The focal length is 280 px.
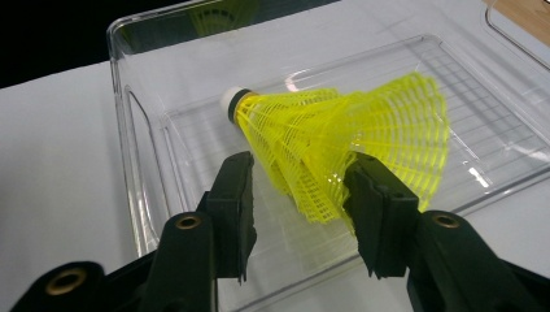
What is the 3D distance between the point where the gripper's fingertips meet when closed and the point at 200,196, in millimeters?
90

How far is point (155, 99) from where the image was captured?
8.74 inches

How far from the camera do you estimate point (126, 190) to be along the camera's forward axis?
7.20 inches

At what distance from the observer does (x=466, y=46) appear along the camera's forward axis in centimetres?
25.4

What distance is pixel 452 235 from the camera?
0.203ft

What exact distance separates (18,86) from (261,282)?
0.25m

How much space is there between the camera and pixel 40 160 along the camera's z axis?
7.64 inches

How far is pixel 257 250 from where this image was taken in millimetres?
163

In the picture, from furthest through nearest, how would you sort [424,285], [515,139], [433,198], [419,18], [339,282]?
[419,18] > [515,139] > [433,198] > [339,282] > [424,285]

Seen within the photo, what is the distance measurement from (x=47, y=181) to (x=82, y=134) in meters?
0.04

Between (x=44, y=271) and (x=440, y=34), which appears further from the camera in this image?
(x=440, y=34)

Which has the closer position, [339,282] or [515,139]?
[339,282]

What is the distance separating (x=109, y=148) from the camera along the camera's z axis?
19.9 centimetres

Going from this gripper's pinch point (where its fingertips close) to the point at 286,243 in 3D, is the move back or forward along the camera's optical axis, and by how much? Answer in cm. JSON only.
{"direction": "forward", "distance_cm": 5.2}

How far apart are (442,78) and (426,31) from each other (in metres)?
0.06

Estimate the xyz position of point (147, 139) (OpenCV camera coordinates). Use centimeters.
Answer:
(-9.2, -1.2, 20.3)

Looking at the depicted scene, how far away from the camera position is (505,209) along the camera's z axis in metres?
0.17

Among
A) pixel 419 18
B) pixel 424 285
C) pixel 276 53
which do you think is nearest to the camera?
pixel 424 285

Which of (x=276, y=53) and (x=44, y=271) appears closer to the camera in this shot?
(x=44, y=271)

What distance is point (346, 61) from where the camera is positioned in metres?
0.24

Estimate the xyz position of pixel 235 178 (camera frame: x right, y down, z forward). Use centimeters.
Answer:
(-1.2, 0.7, 8.5)

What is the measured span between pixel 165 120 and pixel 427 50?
0.23 metres

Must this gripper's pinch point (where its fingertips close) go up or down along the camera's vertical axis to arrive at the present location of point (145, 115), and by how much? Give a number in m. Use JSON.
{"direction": "up", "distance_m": 0.038}

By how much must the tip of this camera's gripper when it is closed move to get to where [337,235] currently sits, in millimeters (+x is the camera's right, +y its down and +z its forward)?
(29, 41, 54)

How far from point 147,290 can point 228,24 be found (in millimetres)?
261

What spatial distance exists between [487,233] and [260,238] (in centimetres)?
13.5

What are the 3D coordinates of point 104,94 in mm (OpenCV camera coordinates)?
(-137, -49, 225)
